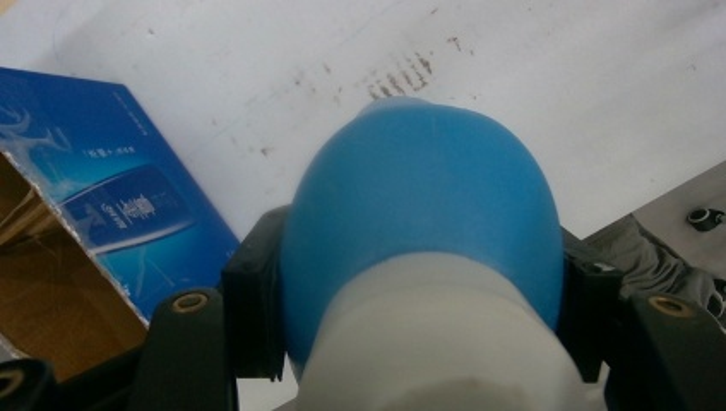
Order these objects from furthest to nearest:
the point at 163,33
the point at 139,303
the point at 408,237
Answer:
1. the point at 163,33
2. the point at 139,303
3. the point at 408,237

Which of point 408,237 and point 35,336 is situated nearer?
point 408,237

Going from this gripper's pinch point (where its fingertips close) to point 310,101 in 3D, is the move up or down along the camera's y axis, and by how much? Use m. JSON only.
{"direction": "up", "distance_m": 0.110}

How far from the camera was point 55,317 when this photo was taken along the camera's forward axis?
287 millimetres

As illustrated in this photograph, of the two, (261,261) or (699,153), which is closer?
(261,261)

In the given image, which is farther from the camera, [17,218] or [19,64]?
[19,64]

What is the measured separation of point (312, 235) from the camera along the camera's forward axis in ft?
0.256

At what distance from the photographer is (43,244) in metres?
0.308

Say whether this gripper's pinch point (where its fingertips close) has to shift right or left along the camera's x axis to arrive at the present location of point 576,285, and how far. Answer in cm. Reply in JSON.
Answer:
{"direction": "right", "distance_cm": 3.5}

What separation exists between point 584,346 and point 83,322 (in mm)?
362

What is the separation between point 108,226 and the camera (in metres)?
0.253

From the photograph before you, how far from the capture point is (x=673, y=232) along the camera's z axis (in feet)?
3.382

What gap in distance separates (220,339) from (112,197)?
0.877 ft

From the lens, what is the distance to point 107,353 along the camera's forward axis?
30.5cm

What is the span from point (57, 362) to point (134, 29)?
11.74 inches

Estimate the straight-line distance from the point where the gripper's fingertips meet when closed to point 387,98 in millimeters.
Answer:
272

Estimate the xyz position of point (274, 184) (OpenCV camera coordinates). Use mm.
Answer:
(-92, -23, 388)

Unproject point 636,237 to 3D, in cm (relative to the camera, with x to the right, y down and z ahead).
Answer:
(37.8, 4.3, 51.1)

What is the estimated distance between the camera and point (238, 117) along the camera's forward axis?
0.373 metres

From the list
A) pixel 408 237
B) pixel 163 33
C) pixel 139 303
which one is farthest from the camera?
pixel 163 33

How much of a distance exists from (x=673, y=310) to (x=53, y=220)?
38.7cm

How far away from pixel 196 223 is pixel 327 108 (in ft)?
0.550

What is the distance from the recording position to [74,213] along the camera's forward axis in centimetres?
23.5

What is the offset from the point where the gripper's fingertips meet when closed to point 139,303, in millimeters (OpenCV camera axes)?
(-157, 57, 129)

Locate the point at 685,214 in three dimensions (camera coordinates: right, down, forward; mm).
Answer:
(891, 25, 1019)

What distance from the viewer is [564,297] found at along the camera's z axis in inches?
3.19

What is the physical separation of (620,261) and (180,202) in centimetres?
55.8
